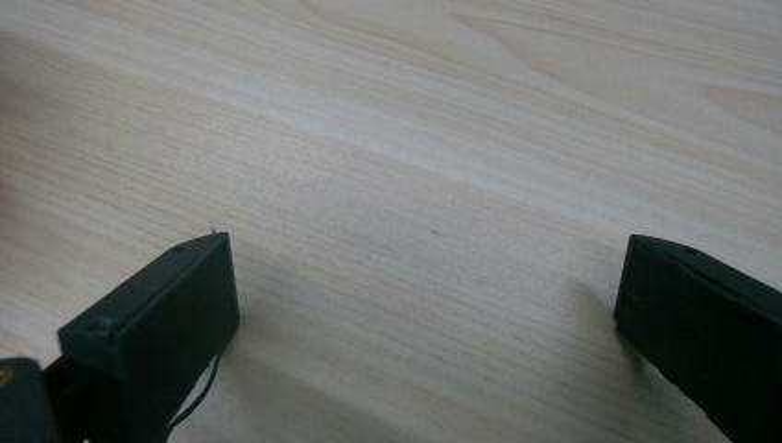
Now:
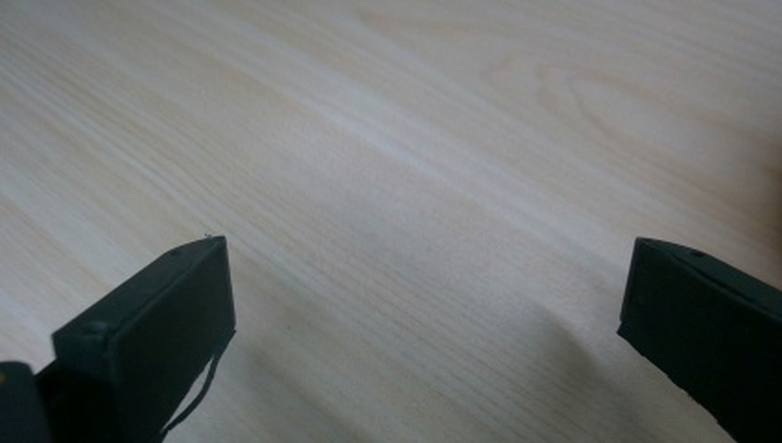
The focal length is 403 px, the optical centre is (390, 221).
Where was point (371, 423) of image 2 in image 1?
[51, 282]
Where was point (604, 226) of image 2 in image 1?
[301, 86]
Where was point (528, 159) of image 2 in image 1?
[238, 45]
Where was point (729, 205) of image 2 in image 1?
[420, 51]
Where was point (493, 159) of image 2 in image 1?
[205, 50]
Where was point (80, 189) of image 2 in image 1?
out of view
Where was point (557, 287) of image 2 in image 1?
[249, 141]
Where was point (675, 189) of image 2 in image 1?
[374, 46]
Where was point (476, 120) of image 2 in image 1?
[194, 22]
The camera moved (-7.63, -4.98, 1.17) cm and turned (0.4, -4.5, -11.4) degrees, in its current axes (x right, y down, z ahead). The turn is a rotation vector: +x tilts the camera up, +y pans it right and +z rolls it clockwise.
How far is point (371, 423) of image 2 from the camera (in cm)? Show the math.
Match in image 1: (51, 282)
Lens distortion: small
With the camera's turn undone = (51, 282) rotated by (-0.4, 4.5, 11.4) degrees = (96, 220)
Shift in x = 96 - 371 = -275 px
Pixels from centre = 96 - 390 = -294 px
Depth = (focal length * move right - pixels from centre * move ahead) / shift = (403 * (-7.63) - (-294) * 1.17) / (-275) = (-3074.89 - (-343.98)) / (-275) = -2730.91 / (-275) = 9.9 cm
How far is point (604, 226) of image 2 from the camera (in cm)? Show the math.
Match in image 1: (301, 86)
Lens distortion: small
With the camera's turn undone = (301, 86) rotated by (-0.4, 4.5, 11.4) degrees = (361, 79)
Shift in x = 361 - 604 = -243 px
Pixels from centre = 361 - 390 = -29 px
Depth = (focal length * move right - pixels from centre * move ahead) / shift = (403 * (-7.63) - (-29) * 1.17) / (-243) = (-3074.89 - (-33.93)) / (-243) = -3040.96 / (-243) = 12.5 cm
